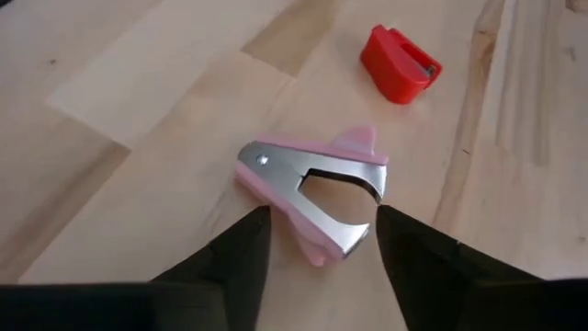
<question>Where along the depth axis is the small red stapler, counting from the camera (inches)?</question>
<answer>The small red stapler is at a depth of 5.6 inches.</answer>
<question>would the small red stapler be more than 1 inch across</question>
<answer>Yes.</answer>
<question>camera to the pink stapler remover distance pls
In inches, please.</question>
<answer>The distance between the lens and the pink stapler remover is 4.3 inches.</answer>
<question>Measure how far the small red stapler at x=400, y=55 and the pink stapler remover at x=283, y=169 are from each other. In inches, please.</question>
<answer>Between the small red stapler and the pink stapler remover, the distance is 3.2 inches.</answer>
